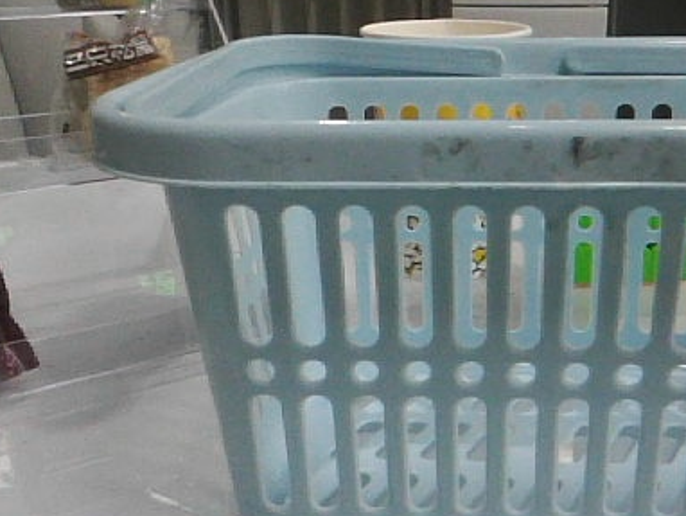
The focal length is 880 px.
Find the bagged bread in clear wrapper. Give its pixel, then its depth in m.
(96, 63), 0.544 m
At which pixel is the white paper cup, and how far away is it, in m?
(457, 27), 0.678 m
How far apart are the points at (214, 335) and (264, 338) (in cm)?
2.0
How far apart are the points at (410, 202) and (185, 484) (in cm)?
20.3
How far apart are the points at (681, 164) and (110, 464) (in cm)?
31.3
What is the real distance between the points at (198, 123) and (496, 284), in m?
0.108
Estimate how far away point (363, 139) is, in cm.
26.2
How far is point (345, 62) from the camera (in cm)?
46.8
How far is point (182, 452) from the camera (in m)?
0.440
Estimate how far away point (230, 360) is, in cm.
32.3
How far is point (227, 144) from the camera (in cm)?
26.3
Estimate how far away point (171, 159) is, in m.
0.268
